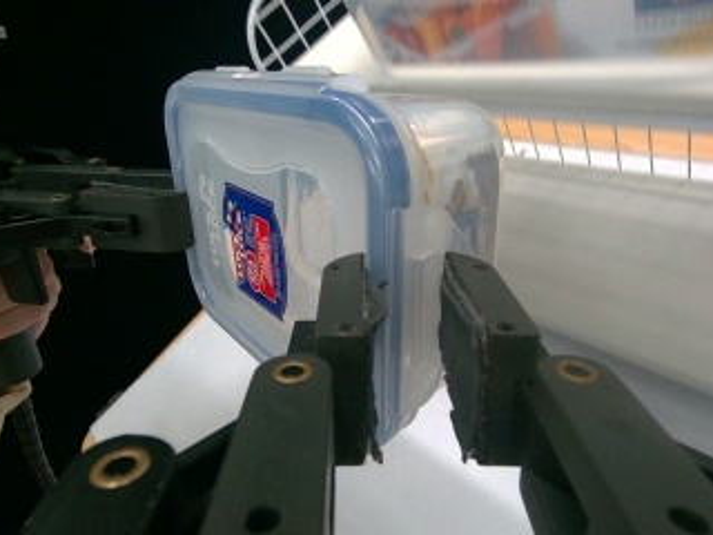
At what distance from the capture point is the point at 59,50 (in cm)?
91.3

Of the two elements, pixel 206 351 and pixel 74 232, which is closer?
pixel 74 232

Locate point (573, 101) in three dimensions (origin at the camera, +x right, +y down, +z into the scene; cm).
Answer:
(8.4, -6.4, 18.5)

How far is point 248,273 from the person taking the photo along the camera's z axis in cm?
17.6

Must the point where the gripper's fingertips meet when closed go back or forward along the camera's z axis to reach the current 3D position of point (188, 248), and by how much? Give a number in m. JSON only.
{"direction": "forward", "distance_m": 0.087}

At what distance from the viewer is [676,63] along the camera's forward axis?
0.16 metres

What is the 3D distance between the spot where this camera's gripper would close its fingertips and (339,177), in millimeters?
31

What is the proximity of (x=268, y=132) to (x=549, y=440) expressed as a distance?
0.355 feet

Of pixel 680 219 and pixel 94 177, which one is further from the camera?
pixel 680 219

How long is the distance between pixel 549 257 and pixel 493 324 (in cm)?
32.2

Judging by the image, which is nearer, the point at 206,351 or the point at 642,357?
the point at 642,357

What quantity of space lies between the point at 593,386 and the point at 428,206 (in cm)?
4.8

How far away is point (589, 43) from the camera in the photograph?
0.17 m

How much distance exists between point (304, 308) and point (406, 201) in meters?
0.07

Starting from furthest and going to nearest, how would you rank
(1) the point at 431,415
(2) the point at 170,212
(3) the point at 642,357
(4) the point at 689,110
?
(1) the point at 431,415
(3) the point at 642,357
(2) the point at 170,212
(4) the point at 689,110

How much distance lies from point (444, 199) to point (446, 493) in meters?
0.26

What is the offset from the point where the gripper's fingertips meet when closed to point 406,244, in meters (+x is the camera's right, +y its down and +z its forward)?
(-0.001, -0.011, -0.015)

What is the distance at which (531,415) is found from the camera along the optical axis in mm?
70

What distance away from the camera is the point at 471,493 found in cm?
30.2

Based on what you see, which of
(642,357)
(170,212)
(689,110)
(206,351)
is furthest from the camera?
(206,351)

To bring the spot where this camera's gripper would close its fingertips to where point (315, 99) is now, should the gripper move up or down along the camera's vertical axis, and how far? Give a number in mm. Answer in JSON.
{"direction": "up", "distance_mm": 44}

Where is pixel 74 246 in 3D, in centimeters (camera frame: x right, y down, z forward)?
(-10.7, -0.8, 18.5)

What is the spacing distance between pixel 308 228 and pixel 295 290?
0.092 feet

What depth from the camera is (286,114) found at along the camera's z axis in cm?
12.4

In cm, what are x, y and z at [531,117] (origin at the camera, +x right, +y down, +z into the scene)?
(7.6, -6.5, 20.8)

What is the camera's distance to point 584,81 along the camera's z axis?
0.18 meters

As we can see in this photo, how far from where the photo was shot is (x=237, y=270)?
7.15 inches
